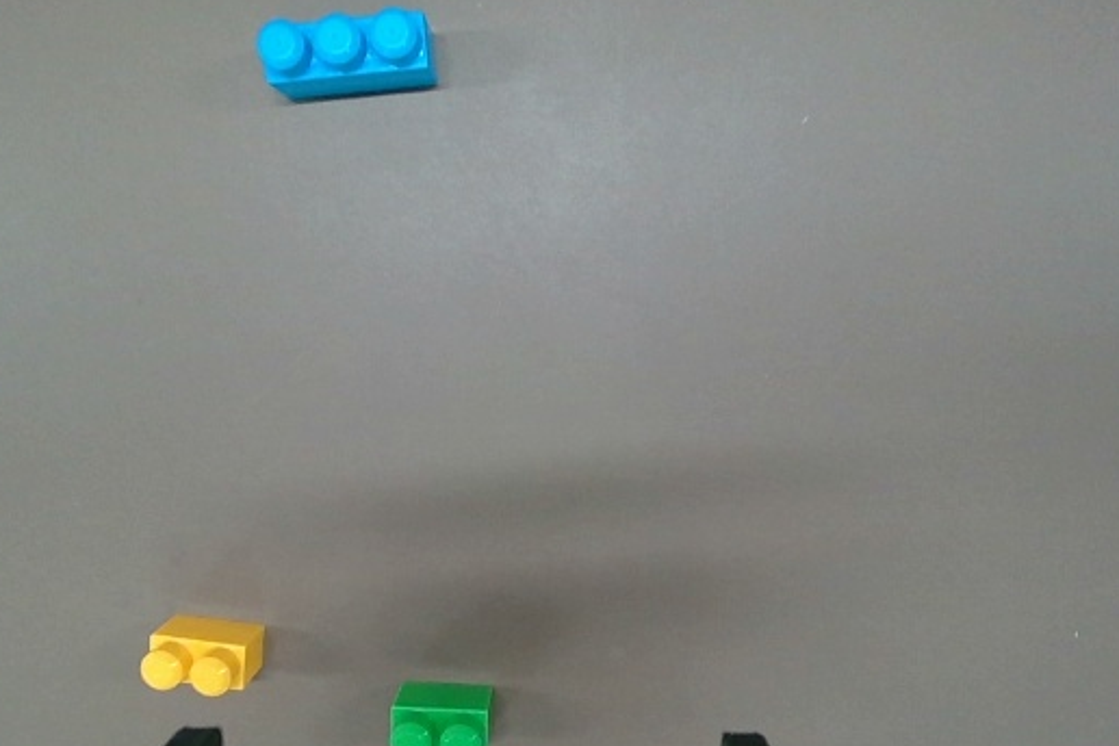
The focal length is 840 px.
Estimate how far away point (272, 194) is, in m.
0.53
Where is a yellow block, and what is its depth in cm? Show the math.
Location: (209, 656)
Edge pixels: (147, 649), (264, 663)
Size in pixels = sqrt((264 - 147)^2 + (663 - 649)^2) = 118 px
Real size ≈ 7.2 cm
Distance = focal length * real size / size in pixels = 840 * 7.2 / 118 = 51.3 cm
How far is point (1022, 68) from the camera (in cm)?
50.5
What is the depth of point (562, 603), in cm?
56.6
